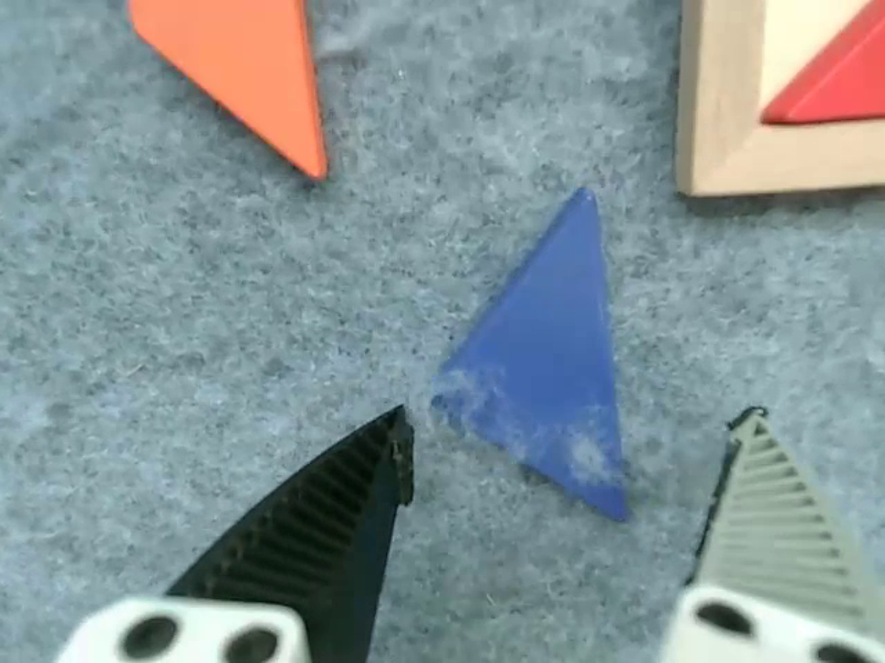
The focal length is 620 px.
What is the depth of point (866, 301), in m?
0.116
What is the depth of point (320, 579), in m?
0.086
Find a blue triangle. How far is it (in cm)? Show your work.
Position in the image: (527, 383)
Endpoints: (441, 369), (612, 353)
Size in pixels = sqrt((612 - 441)^2 + (369 - 353)^2) = 172 px
Physical size: about 3.1 cm
Depth = focal length * physical size / size in pixels = 620 * 3.1 / 172 = 11.2 cm
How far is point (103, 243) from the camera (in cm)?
11.6
